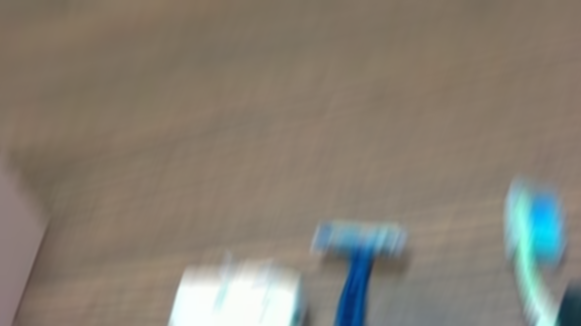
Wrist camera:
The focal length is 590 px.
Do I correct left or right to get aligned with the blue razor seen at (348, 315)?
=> right
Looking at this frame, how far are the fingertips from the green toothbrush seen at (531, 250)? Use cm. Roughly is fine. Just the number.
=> 21
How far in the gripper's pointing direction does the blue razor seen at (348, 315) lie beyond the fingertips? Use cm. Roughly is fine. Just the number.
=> 13
